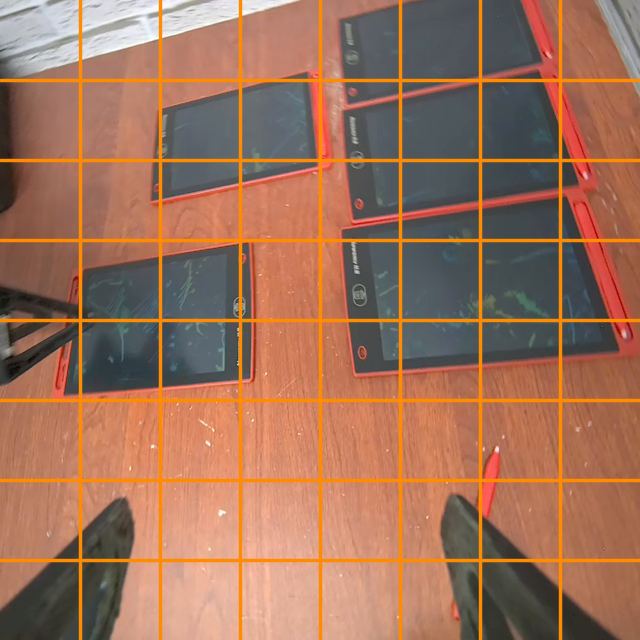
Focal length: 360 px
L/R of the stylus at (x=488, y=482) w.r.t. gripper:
Right
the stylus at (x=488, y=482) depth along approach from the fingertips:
13.2 cm
